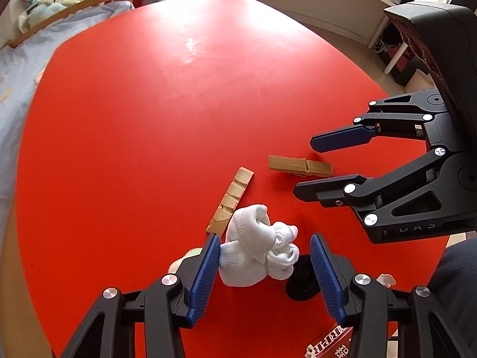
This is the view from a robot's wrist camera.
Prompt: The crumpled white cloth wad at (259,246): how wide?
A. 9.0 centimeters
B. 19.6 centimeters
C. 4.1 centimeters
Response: C

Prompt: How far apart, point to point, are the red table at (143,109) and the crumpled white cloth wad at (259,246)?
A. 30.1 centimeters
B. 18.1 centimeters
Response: B

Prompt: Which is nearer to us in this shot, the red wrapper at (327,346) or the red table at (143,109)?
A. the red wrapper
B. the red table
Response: A

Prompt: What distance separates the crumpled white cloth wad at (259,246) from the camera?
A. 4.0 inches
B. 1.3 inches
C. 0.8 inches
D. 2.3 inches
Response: A

